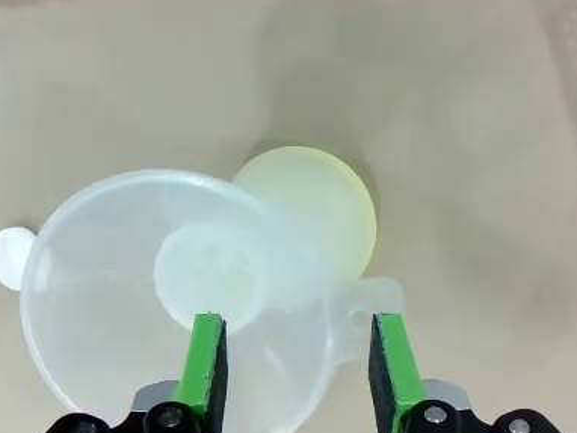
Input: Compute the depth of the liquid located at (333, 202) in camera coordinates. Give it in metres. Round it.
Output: ~0.33 m
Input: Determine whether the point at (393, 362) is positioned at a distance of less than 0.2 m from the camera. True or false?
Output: True
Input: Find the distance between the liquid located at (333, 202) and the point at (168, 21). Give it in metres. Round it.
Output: ~0.18 m
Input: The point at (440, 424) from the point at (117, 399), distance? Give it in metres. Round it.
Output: ~0.11 m
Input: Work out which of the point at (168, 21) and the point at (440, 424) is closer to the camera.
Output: The point at (440, 424)
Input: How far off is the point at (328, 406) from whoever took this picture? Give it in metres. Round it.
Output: ~0.38 m
